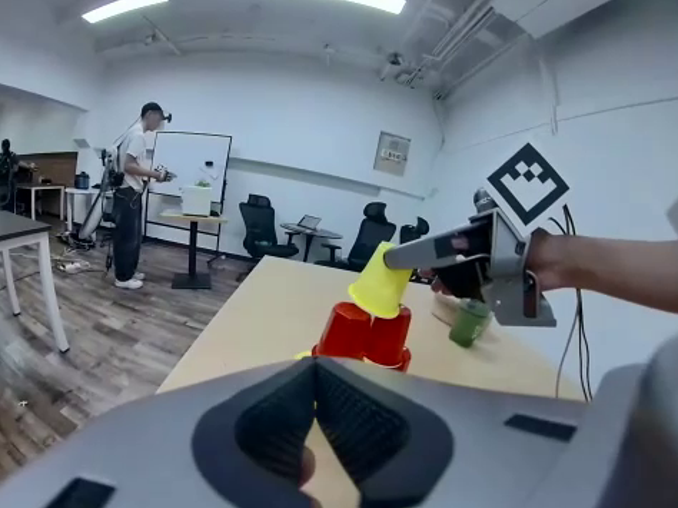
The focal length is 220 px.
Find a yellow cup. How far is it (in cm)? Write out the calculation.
Position in the image: (376, 291)
Endpoints: (365, 268), (403, 295)
Span in the image = √((403 − 365)² + (295 − 268)²) = 47 px
Actual span ≈ 5.4 cm
Distance from the camera = focal length × actual span / span in the image = 220 × 5.4 / 47 = 25.3 cm
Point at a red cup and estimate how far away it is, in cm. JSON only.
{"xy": [345, 336], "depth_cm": 24.0}
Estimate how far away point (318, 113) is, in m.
2.640
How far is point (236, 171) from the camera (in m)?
2.880
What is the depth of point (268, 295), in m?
0.612
